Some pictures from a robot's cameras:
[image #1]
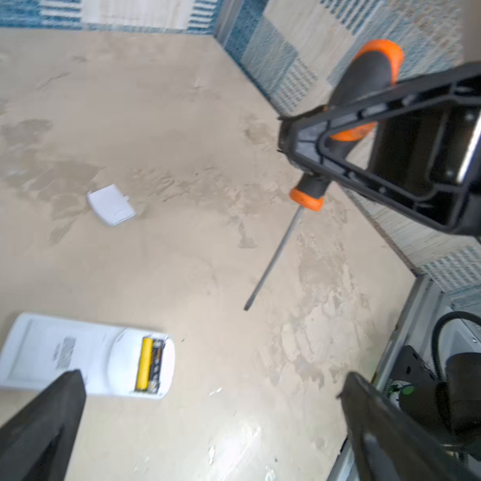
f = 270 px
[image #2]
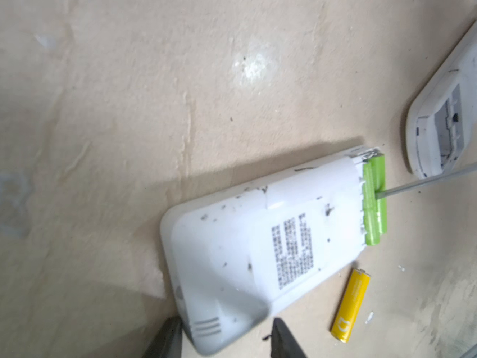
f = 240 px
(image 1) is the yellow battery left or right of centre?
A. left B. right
A. left
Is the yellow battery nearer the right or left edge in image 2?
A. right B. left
A. right
